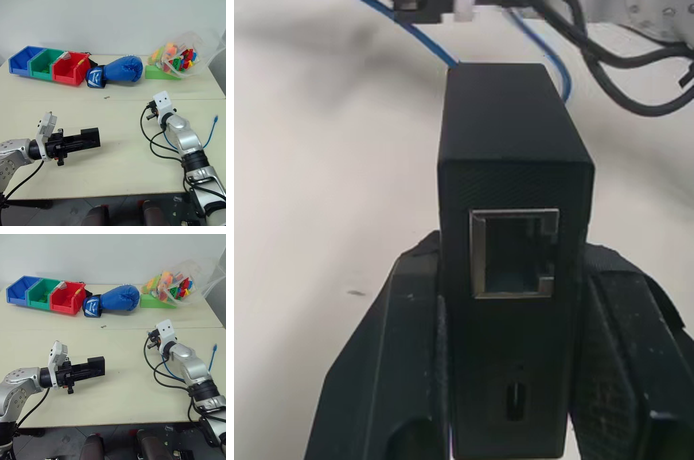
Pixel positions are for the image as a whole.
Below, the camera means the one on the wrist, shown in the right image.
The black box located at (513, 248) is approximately 1.9 cm in width.
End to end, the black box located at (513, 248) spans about 7.1 cm.
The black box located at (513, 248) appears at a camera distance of 7.2 cm.
